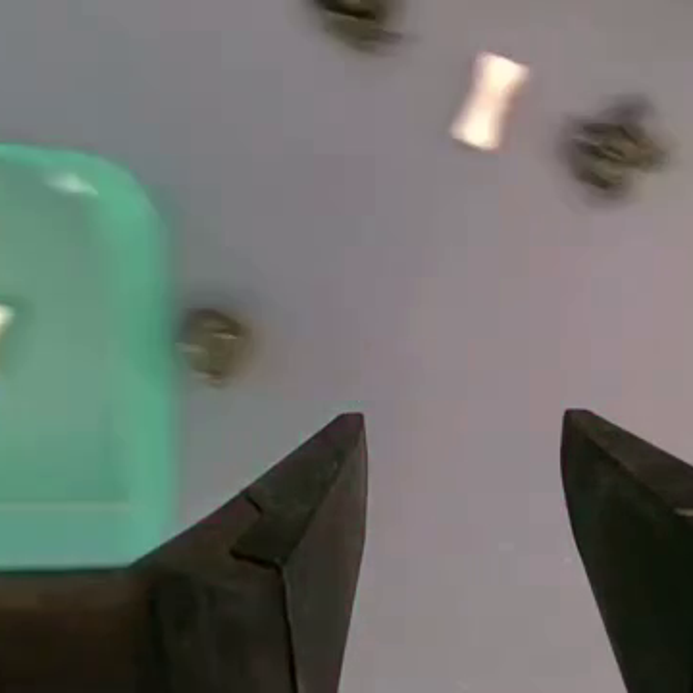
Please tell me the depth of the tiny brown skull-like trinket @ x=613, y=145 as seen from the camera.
Approximately 18.4 centimetres.
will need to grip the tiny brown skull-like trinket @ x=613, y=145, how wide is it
2.5 centimetres, roughly.
